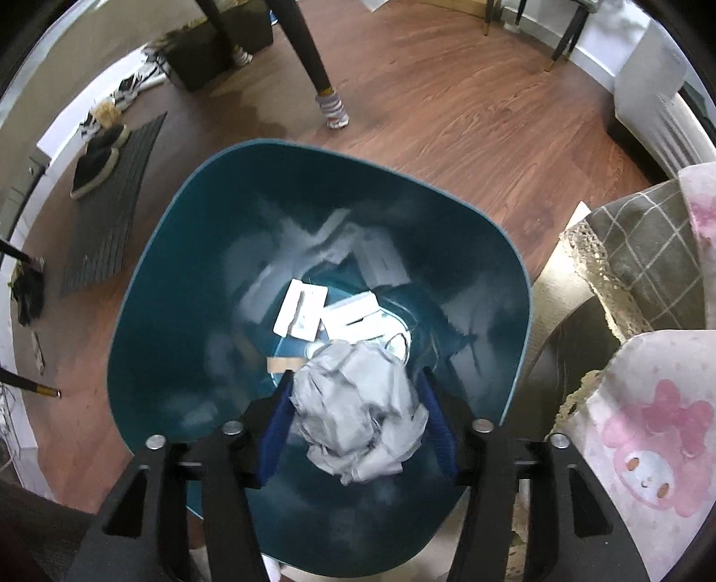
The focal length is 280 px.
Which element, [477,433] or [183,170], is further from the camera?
[183,170]

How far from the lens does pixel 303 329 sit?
0.36 m

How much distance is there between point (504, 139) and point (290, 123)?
478 mm

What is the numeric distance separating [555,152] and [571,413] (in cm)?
66.6

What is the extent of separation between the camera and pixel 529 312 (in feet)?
0.38

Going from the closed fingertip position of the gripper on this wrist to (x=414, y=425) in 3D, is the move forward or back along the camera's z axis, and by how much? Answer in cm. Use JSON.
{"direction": "back", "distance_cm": 4.2}

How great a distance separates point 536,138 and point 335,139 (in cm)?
48.5

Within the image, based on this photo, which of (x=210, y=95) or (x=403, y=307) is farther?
(x=210, y=95)

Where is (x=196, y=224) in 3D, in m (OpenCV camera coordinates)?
(-0.116, -0.055, 0.168)

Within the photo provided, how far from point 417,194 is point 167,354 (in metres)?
0.22

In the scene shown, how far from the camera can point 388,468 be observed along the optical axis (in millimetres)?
81

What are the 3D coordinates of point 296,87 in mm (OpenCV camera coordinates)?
(-154, -545, 529)

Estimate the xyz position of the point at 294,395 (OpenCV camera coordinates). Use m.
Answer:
(-0.024, 0.036, 0.099)

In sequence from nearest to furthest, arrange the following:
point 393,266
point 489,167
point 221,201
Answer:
1. point 221,201
2. point 393,266
3. point 489,167

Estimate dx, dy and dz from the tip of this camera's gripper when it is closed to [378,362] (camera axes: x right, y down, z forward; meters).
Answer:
(0.007, -0.015, -0.032)

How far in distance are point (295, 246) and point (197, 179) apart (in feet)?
0.53

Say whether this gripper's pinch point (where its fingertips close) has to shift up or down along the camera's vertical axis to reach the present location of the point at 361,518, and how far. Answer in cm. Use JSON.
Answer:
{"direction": "down", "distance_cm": 11.2}

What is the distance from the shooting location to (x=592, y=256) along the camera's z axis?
0.17 m

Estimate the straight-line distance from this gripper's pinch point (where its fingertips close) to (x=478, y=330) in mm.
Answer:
90

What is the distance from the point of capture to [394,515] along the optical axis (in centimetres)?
13.6

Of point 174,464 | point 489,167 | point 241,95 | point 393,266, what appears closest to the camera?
point 174,464

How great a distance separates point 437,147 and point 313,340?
1.419ft

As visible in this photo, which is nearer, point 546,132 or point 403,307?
point 403,307

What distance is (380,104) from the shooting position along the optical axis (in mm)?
500

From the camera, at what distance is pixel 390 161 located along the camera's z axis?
46.5 centimetres

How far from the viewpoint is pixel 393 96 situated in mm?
505

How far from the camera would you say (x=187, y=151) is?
0.51 metres
